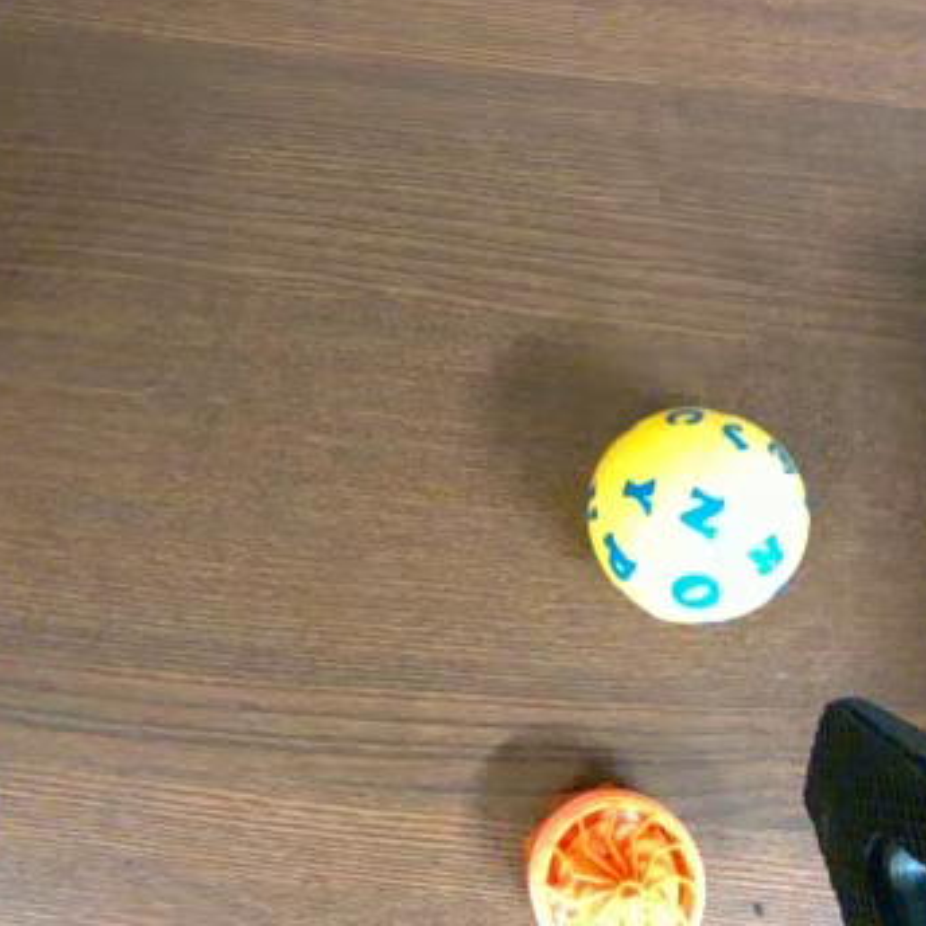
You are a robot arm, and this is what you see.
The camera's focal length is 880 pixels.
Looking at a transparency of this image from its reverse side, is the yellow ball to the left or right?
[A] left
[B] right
A
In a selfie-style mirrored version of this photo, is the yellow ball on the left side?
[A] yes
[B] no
A
